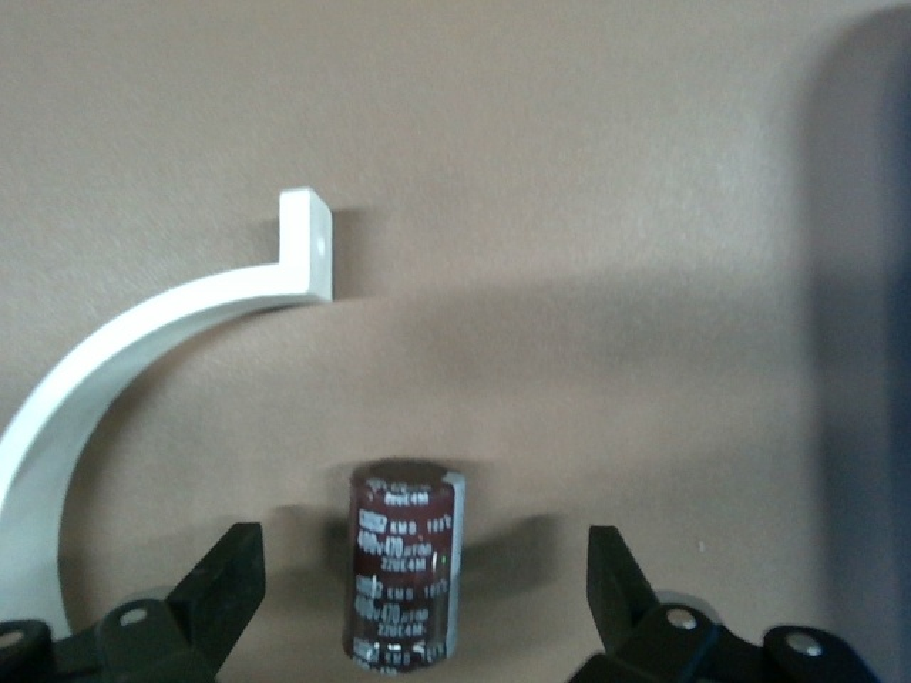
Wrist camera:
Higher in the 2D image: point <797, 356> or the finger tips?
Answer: Point <797, 356>.
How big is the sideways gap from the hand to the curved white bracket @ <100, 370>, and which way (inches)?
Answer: 3.0 in to the left.
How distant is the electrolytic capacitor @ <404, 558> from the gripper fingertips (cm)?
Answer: ~3.5 cm.
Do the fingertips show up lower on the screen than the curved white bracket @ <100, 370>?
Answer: Yes.
